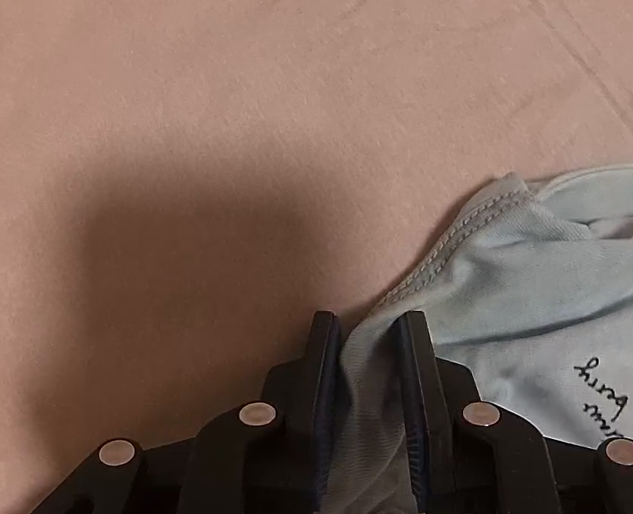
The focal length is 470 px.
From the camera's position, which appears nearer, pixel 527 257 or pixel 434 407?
pixel 434 407

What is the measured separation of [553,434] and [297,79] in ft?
0.41

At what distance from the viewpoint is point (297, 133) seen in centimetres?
12.3

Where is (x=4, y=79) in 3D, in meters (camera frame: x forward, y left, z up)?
(0.121, 0.105, 0.053)

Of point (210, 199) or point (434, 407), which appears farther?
point (210, 199)

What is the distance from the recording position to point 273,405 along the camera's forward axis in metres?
0.08

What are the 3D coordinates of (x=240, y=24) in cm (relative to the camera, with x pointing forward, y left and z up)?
(12.7, 2.5, 6.9)

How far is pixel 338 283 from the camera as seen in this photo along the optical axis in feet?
0.39

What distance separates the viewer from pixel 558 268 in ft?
0.38

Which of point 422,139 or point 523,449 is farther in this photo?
point 422,139

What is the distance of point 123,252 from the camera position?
0.379ft

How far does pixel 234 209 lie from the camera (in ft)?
0.39

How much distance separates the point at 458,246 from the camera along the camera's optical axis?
0.12 m

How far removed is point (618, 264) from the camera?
0.383ft

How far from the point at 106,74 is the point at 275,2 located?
57 millimetres

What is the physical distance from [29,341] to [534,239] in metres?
0.14

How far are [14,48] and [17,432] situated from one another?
12.0cm

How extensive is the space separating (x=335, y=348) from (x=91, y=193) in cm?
7.7

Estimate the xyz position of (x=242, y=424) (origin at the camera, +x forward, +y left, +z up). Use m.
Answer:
(0.079, 0.013, -0.030)

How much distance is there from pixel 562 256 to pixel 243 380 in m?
0.09

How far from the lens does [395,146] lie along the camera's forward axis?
124 mm
